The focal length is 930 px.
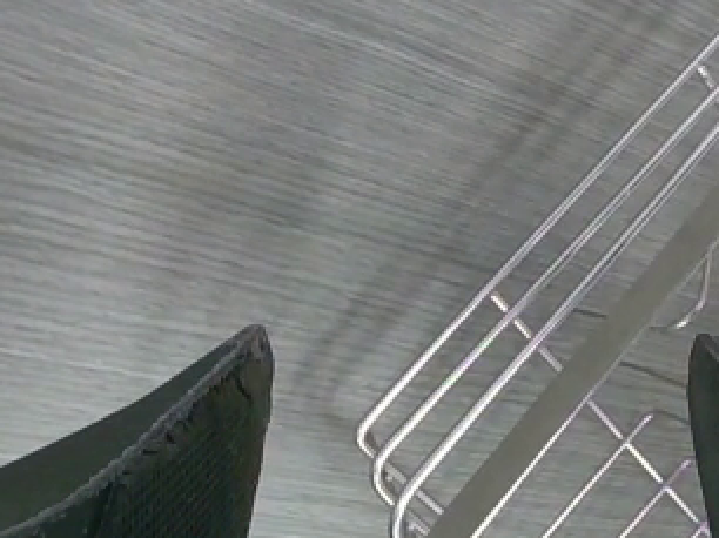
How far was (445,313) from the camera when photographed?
0.321m

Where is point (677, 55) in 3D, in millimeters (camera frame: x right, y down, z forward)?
(122, -82, 339)

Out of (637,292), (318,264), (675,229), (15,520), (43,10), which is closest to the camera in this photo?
(15,520)

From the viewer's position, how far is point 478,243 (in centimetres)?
32.2

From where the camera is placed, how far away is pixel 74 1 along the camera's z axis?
0.882 ft

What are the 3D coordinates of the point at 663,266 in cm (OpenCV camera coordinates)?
(7.4, 0.0, 21.7)

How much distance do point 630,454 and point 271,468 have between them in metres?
0.144

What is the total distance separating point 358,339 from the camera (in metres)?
0.312

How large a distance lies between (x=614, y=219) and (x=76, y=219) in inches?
7.33

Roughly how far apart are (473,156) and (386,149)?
0.032m

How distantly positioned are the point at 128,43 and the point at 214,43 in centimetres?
2.4

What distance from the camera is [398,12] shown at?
11.79 inches

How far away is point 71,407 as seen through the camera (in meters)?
0.286

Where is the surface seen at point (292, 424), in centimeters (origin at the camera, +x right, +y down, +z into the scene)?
(-2.1, 5.0, 30.9)

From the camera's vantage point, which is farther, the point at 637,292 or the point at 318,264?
the point at 318,264

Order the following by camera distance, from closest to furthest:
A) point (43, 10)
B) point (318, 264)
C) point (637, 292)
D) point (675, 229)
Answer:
point (637, 292), point (43, 10), point (318, 264), point (675, 229)

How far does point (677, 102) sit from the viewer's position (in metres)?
0.342

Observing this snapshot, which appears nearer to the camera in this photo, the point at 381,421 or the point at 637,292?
the point at 637,292

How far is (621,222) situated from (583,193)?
21 mm

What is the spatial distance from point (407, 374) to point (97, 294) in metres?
0.103

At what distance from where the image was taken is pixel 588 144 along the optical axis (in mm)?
331

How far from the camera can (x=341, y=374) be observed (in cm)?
31.2

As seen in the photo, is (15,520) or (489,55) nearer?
(15,520)
